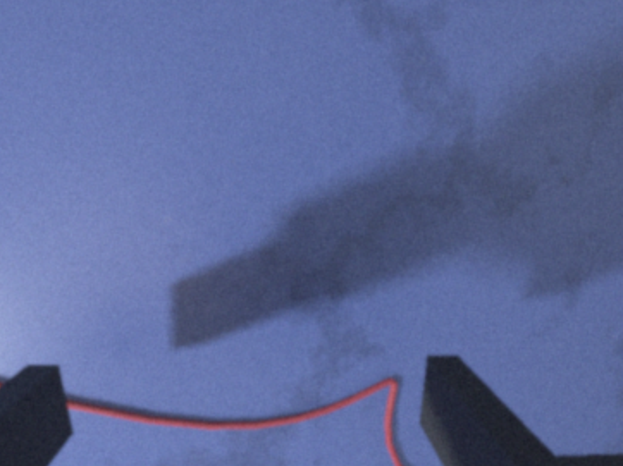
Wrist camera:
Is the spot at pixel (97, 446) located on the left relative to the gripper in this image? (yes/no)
Yes.

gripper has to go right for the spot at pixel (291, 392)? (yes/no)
Yes.

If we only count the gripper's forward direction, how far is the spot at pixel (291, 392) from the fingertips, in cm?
I'd say 4.0 cm.

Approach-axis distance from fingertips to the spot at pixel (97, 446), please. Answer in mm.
26 mm or so.

